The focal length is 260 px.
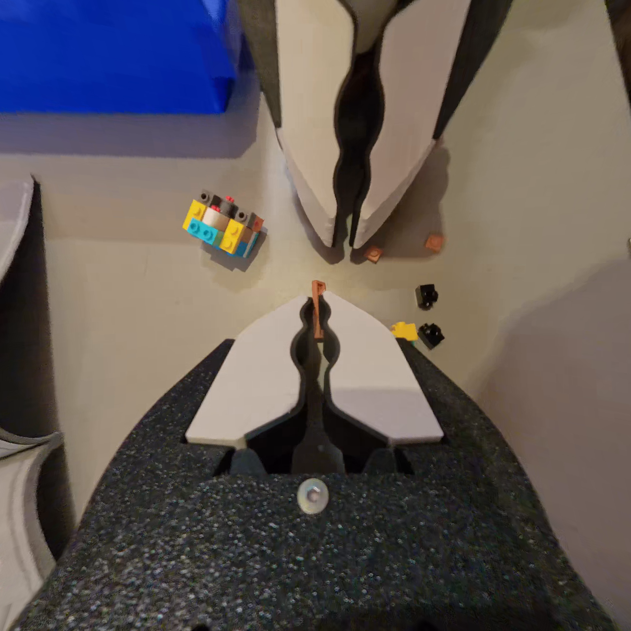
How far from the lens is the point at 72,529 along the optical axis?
13.6cm

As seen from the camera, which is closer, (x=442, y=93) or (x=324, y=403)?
(x=324, y=403)

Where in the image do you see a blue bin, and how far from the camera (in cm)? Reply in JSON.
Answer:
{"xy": [113, 54], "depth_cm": 14.1}

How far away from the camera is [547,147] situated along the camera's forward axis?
0.159 m

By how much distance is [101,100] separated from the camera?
171 millimetres

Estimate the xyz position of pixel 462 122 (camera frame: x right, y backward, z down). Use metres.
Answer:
(0.092, -0.165, -0.121)

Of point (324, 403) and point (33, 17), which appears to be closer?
point (324, 403)

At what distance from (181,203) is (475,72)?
0.524ft

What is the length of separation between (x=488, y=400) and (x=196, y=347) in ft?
0.519

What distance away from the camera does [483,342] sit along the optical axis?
14.1cm

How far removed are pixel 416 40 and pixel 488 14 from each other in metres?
0.024

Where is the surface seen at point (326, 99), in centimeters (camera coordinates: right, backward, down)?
(0.4, -10.1, -8.2)

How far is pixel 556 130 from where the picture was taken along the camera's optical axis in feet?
0.527

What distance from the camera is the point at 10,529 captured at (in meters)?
0.117

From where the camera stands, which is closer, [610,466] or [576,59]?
[610,466]

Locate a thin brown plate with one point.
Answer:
(317, 315)

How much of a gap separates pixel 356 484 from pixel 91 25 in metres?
0.221

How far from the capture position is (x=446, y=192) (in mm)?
157

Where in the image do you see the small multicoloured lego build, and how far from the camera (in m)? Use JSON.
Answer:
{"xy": [223, 227], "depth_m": 0.142}

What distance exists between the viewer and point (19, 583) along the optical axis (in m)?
0.116
